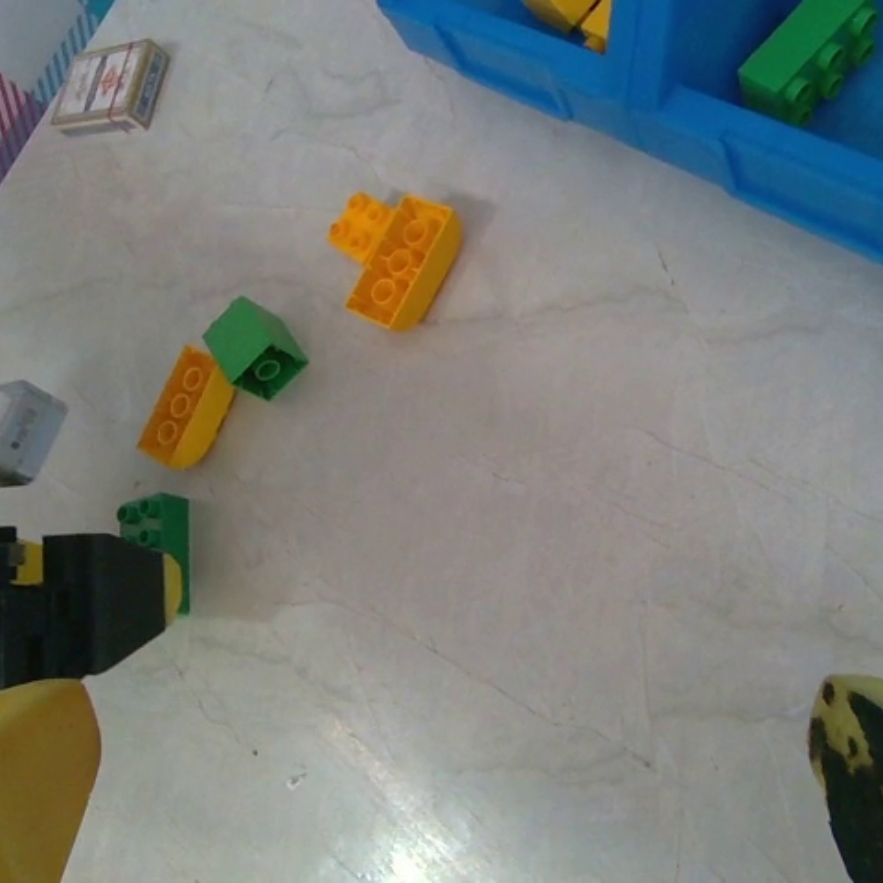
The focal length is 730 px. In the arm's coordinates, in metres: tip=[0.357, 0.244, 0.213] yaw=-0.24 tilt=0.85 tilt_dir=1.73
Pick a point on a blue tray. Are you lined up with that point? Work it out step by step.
Blue tray: pixel (847, 179)
Spot straight below the gripper: (670, 687)
Offset right in the picture ≈ 0.079 m
Offset up in the picture ≈ 0.155 m
Picture right, in the arm's axes = (cos(yaw), sin(yaw)) = (cos(-0.24), sin(-0.24)) = (0.971, -0.238)
Picture up, in the arm's axes = (-sin(yaw), cos(yaw)) = (0.238, 0.971)
Move = offset right × picture right + offset up × picture up = 0.079 × (0.971, -0.238) + 0.155 × (0.238, 0.971) = (0.114, 0.132) m
Goal = tip + move = (0.357, 0.244) + (0.114, 0.132) = (0.471, 0.376) m
Length of the move = √(0.114² + 0.132²) = 0.174 m
Lined up (within 0.02 m)? 0.174 ≥ 0.02, so no
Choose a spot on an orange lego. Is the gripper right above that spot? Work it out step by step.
Orange lego: pixel (181, 431)
Spot straight below the gripper: (670, 687)
Offset right in the picture ≈ -0.238 m
Offset up in the picture ≈ 0.131 m
Picture right, in the arm's axes = (cos(yaw), sin(yaw)) = (cos(-0.24), sin(-0.24)) = (0.971, -0.238)
Picture up, in the arm's axes = (-sin(yaw), cos(yaw)) = (0.238, 0.971)
Move = offset right × picture right + offset up × picture up = -0.238 × (0.971, -0.238) + 0.131 × (0.238, 0.971) = (-0.200, 0.184) m
Goal = tip + move = (0.357, 0.244) + (-0.200, 0.184) = (0.157, 0.428) m
Length of the move = √((-0.200)² + 0.184²) = 0.272 m
Lined up (within 0.02 m)? 0.272 ≥ 0.02, so no
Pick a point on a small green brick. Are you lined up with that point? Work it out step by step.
Small green brick: pixel (251, 341)
Spot straight below the gripper: (670, 687)
Offset right in the picture ≈ -0.183 m
Offset up in the picture ≈ 0.166 m
Picture right, in the arm's axes = (cos(yaw), sin(yaw)) = (cos(-0.24), sin(-0.24)) = (0.971, -0.238)
Picture up, in the arm's axes = (-sin(yaw), cos(yaw)) = (0.238, 0.971)
Move = offset right × picture right + offset up × picture up = -0.183 × (0.971, -0.238) + 0.166 × (0.238, 0.971) = (-0.138, 0.205) m
Goal = tip + move = (0.357, 0.244) + (-0.138, 0.205) = (0.219, 0.449) m
Length of the move = √((-0.138)² + 0.205²) = 0.247 m
Lined up (within 0.02 m)? 0.247 ≥ 0.02, so no
